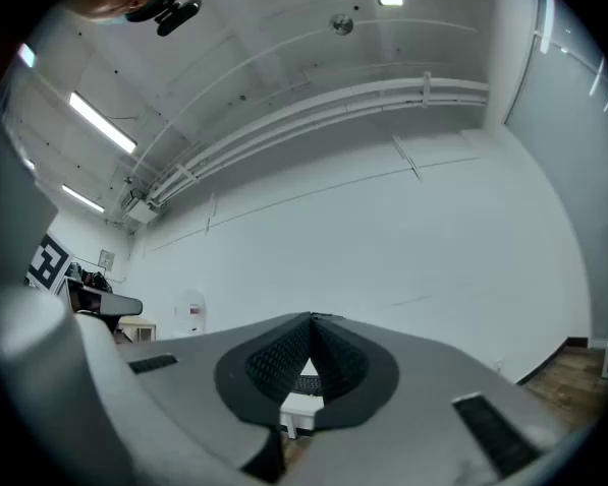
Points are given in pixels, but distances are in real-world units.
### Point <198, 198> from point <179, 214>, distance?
Around 0.60 m

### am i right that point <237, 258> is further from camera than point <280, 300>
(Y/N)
Y

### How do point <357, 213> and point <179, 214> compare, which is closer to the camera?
Point <357, 213>

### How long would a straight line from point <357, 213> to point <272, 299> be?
Around 1.05 m

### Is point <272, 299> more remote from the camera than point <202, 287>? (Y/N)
N

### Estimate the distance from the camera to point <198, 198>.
Around 2.46 m

